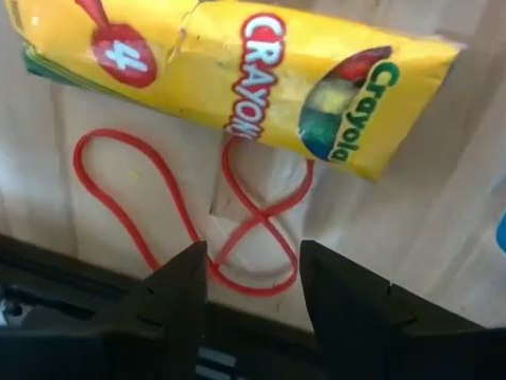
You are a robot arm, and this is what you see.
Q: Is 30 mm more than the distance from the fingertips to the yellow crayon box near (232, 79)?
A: Nope
